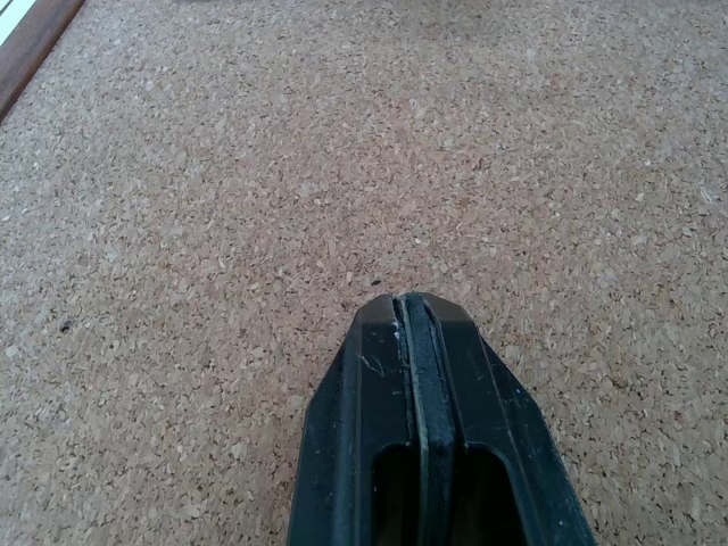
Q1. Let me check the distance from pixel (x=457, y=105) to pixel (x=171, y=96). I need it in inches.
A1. 3.7in

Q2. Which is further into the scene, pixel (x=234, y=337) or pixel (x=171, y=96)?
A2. pixel (x=171, y=96)

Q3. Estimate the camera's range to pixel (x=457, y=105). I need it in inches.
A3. 5.4in

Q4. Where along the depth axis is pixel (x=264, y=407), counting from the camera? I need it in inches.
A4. 4.0in

